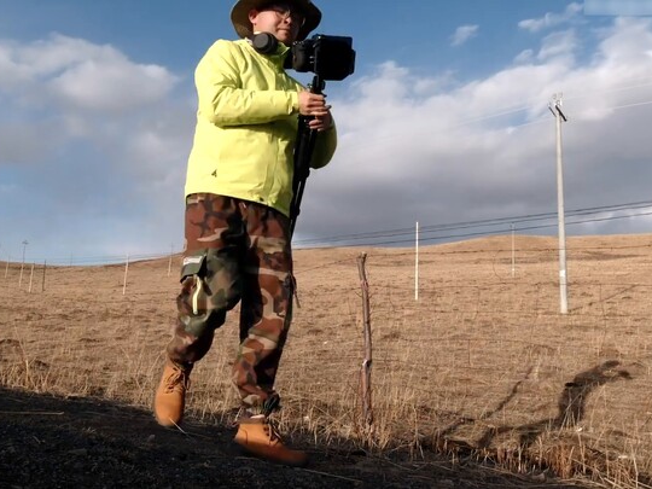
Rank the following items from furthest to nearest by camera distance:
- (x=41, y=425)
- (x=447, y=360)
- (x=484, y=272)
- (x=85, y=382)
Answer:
(x=484, y=272), (x=447, y=360), (x=85, y=382), (x=41, y=425)

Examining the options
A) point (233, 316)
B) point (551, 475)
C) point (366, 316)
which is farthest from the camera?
point (233, 316)

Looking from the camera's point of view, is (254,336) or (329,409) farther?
(329,409)

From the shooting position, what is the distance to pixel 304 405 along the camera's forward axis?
210 inches

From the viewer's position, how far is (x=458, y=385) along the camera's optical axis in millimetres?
7254

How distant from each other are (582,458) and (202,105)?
2.72m

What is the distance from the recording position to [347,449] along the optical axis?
328 centimetres

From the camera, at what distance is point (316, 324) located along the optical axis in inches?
506

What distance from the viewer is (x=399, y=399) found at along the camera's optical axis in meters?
5.22

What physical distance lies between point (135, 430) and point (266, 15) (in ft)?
6.64

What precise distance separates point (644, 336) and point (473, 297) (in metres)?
7.59

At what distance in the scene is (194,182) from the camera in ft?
9.74

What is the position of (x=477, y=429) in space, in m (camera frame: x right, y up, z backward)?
(1.13, -1.38, -5.07)

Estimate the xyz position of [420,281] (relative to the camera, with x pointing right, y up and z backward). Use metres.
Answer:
(3.67, -1.46, -26.27)

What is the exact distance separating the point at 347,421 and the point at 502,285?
1876cm

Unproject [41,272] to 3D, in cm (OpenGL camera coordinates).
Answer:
(-1933, -189, -4433)

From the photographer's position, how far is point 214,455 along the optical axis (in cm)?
246

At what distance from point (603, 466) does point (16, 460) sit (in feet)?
10.3

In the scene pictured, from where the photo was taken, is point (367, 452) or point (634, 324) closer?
point (367, 452)

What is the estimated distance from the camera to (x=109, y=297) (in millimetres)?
22869

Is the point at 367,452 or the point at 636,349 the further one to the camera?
the point at 636,349

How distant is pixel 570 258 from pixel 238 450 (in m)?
43.1

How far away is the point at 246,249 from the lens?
2.94 m
